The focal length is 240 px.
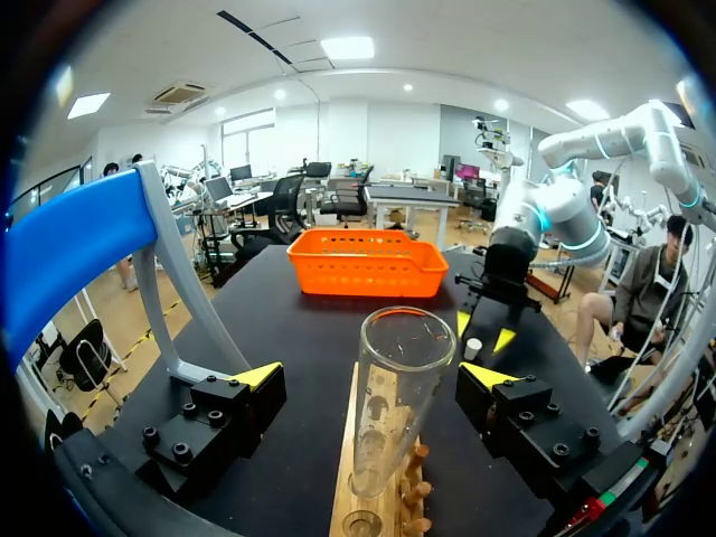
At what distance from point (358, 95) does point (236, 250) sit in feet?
13.074

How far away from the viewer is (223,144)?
14.591 feet

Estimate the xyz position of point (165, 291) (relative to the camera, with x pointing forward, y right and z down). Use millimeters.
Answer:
(1787, -2119, 119)

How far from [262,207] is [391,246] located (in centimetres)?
421.5

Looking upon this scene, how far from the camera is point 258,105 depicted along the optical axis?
3681 millimetres

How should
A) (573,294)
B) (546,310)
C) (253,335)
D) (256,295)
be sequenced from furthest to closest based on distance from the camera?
1. (573,294)
2. (546,310)
3. (256,295)
4. (253,335)

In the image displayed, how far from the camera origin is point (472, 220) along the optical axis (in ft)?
13.404

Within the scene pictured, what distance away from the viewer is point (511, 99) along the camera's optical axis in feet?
8.772

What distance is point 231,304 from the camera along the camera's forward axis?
0.405 m

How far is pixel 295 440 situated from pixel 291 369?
0.345ft

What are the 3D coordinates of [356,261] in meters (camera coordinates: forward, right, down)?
(0.399, -0.022, -0.031)

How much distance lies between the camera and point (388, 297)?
1.467 feet

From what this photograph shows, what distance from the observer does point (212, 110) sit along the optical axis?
3.050 m

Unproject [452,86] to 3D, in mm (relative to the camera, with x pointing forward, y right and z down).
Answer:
(2856, 1417, -3293)

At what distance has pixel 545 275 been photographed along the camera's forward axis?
7.811ft

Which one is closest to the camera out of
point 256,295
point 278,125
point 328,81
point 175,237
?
point 175,237

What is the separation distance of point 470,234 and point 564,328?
2.376 meters

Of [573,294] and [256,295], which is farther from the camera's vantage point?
[573,294]

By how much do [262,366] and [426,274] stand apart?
306 mm

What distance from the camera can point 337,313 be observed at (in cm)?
40.1

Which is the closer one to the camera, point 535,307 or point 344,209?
point 535,307

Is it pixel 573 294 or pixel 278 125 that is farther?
pixel 278 125

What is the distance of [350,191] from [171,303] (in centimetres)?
244.9
